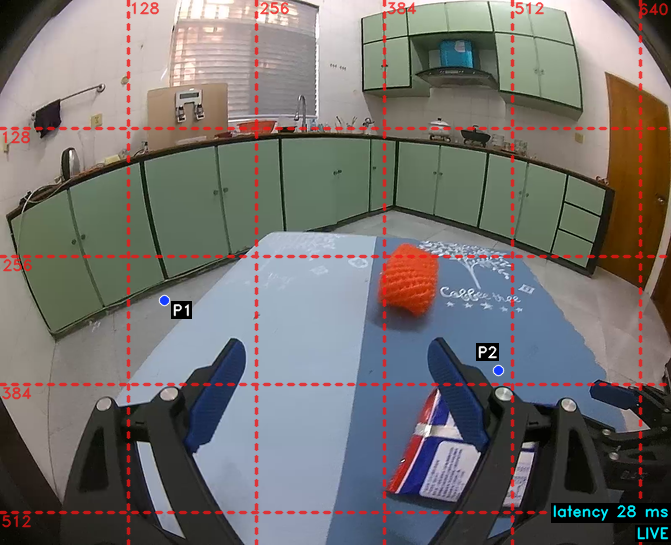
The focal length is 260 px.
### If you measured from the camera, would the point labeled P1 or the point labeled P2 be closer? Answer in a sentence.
I'd say the point labeled P2.

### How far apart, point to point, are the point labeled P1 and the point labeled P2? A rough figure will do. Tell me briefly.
Roughly 150 centimeters in a straight line.

